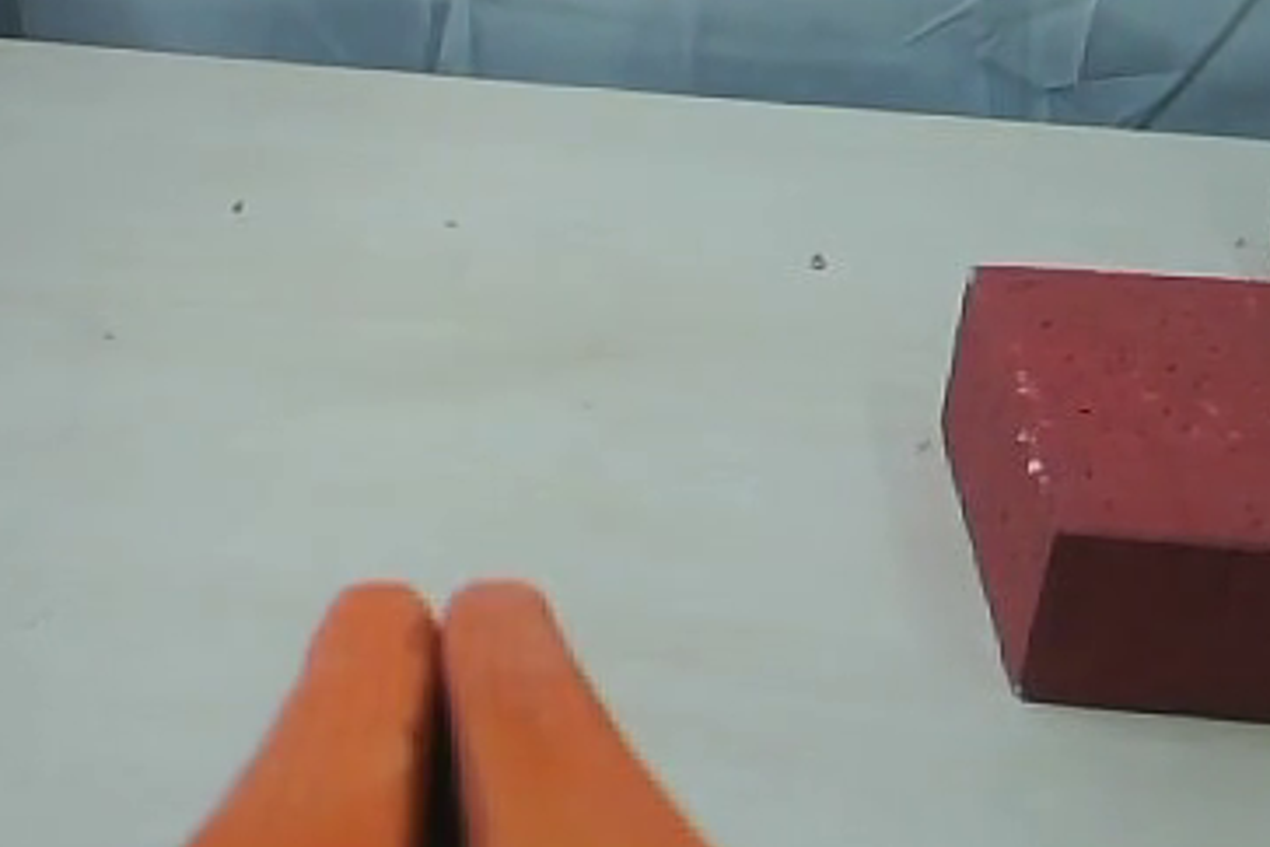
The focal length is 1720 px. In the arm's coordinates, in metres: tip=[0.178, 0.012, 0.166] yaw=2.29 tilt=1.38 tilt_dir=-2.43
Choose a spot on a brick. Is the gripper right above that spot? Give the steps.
Brick: at (1250, 498)
Where the gripper would land: below the image
Gap right in the image ≈ 0.190 m
Gap up in the image ≈ 0.212 m
Image right, in the arm's axes = (cos(yaw), sin(yaw)) = (cos(2.29), sin(2.29)) = (-0.659, 0.752)
Image up, in the arm's axes = (-sin(yaw), cos(yaw)) = (-0.752, -0.659)
Move = gap right × image right + gap up × image up = 0.190 × (-0.659, 0.752) + 0.212 × (-0.752, -0.659) = (-0.285, 0.003) m
New position = tip + move = (0.178, 0.012) + (-0.285, 0.003) = (-0.107, 0.015) m
Length of the move = √((-0.285)² + 0.003²) = 0.285 m
Lined up (within 0.02 m)? 0.285 ≥ 0.02, so no
